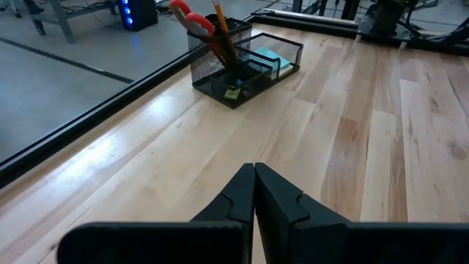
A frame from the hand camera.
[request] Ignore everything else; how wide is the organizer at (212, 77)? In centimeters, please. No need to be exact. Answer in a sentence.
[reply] The organizer at (212, 77) is roughly 17 cm across.
